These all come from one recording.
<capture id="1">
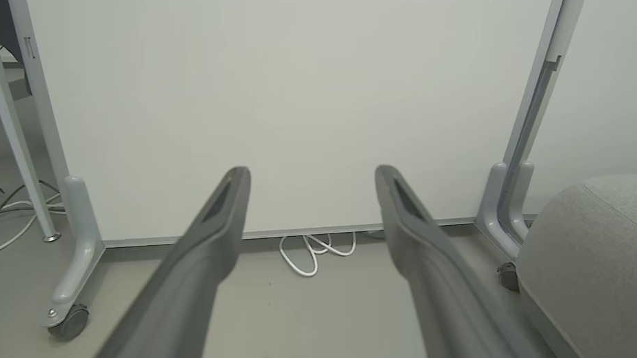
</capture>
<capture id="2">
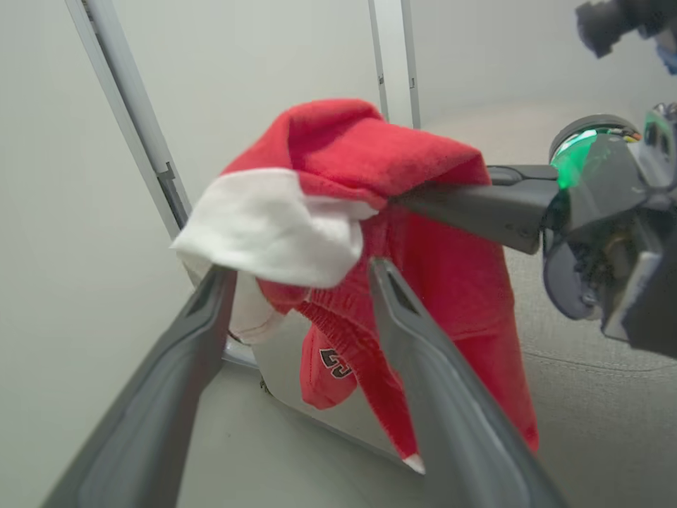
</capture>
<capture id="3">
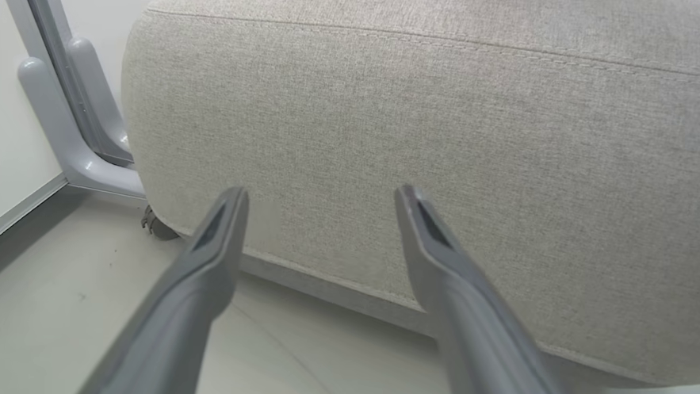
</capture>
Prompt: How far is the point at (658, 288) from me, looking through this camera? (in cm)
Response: The z-distance from the camera to the point at (658, 288) is 24.5cm.

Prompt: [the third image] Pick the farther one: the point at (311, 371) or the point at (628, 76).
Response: As for the point at (311, 371) and the point at (628, 76), the farther away is the point at (311, 371).

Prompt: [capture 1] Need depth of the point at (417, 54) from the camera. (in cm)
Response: Relative to the camera, the point at (417, 54) sits at a depth of 65.6cm.

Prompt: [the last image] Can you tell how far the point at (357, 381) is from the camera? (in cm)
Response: The point at (357, 381) has a depth from the camera of 41.6cm.

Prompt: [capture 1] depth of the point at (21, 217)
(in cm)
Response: Looking through the camera, the point at (21, 217) is about 94.2cm away.

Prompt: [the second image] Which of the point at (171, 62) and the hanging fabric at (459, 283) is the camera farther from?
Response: Ranking the point at (171, 62) and the hanging fabric at (459, 283) by depth, the farther comes out as the point at (171, 62).

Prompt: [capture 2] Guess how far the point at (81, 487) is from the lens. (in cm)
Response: Relative to the camera, the point at (81, 487) sits at a depth of 4.7cm.

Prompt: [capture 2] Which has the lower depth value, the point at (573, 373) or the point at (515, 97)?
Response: Of the point at (573, 373) and the point at (515, 97), the one in front from the camera's view is the point at (573, 373).

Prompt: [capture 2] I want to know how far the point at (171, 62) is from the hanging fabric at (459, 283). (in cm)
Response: Taking depth into account, the point at (171, 62) and the hanging fabric at (459, 283) are 70.2cm apart.

